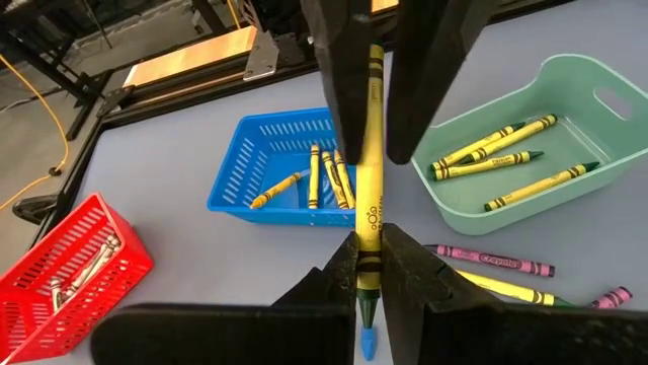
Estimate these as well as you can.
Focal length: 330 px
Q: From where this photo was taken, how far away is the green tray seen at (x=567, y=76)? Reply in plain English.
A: From where the picture was taken, the green tray seen at (x=567, y=76) is about 26.2 cm away.
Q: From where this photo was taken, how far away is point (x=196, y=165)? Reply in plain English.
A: From where the picture was taken, point (x=196, y=165) is about 43.0 cm away.
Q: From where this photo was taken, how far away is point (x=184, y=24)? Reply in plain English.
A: From where the picture was taken, point (x=184, y=24) is about 274.7 cm away.
